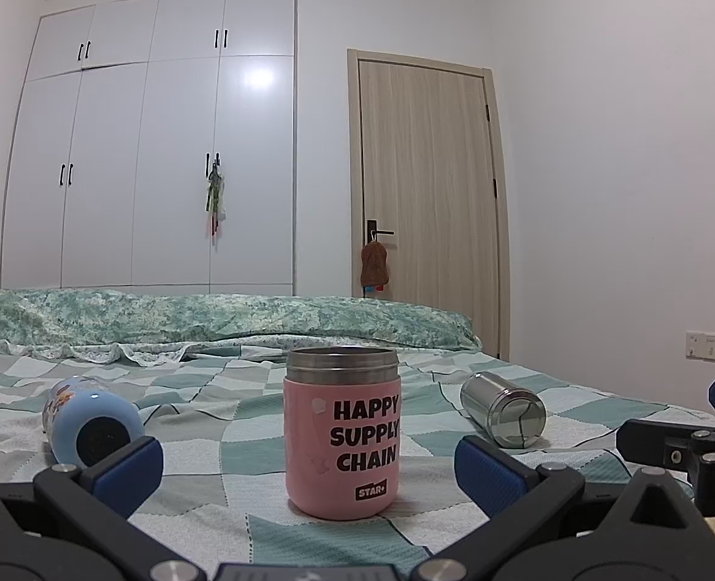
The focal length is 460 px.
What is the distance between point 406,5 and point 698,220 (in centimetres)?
221.9

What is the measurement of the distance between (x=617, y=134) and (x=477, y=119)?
106.8 cm

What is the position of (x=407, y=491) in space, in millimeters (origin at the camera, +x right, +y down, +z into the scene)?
(40, 151, 324)

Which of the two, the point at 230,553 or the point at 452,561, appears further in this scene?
the point at 230,553

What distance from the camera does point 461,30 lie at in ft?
8.61

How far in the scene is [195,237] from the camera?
2.27 m

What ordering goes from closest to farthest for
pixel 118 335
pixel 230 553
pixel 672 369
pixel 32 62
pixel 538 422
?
pixel 230 553 → pixel 538 422 → pixel 118 335 → pixel 672 369 → pixel 32 62

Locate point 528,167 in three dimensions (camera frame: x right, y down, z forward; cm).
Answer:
(96.6, -69.8, 238.8)

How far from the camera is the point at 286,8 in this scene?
7.926 ft

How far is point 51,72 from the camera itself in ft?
7.00

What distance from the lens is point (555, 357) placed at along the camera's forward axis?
85.22 inches

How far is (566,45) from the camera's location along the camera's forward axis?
1.92 m

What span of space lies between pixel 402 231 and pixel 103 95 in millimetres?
1901

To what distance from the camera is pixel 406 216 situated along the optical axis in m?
2.49

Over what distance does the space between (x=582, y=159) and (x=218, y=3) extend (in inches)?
88.36

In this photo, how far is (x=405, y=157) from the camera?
2.50 meters

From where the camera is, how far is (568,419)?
491mm

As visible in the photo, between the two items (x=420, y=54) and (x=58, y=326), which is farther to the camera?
(x=420, y=54)

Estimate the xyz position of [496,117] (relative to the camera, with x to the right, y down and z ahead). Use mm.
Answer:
(874, -1078, 2624)

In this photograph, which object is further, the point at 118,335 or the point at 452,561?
the point at 118,335

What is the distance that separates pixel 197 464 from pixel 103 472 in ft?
1.00

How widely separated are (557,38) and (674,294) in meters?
1.44

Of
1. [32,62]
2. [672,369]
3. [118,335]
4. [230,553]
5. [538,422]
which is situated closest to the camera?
[230,553]
